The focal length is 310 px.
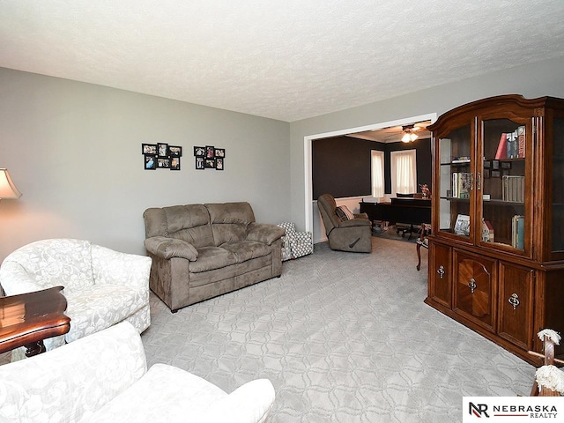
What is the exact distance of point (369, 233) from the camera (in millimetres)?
5797

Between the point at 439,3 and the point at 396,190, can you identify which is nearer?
the point at 439,3

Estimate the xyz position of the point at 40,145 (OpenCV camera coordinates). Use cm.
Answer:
(-259, -71, 329)

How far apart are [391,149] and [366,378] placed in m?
8.18

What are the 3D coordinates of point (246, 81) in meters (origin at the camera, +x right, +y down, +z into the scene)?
(-0.41, -1.50, 3.54)

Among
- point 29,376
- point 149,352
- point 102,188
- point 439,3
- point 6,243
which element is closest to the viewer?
point 29,376

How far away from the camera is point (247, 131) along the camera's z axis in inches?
207

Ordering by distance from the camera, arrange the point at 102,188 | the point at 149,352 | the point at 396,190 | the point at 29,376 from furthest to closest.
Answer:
the point at 396,190 > the point at 102,188 > the point at 149,352 > the point at 29,376

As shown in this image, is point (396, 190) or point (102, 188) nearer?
point (102, 188)

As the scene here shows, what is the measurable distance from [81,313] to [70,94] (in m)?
2.60

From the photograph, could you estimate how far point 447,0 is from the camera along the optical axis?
6.66 ft

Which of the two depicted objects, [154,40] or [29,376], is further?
[154,40]

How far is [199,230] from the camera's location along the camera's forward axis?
167 inches

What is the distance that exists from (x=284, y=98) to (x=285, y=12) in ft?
7.04

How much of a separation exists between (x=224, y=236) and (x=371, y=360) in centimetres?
271

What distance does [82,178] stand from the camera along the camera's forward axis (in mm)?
3580

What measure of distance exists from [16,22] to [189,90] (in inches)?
71.3

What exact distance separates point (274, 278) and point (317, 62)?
282 cm

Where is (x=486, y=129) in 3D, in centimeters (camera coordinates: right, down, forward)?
(176, -70, 262)

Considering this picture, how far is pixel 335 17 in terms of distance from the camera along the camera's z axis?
219 cm

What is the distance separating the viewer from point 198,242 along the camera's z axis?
163 inches

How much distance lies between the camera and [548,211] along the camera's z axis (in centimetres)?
225

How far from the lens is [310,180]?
587cm
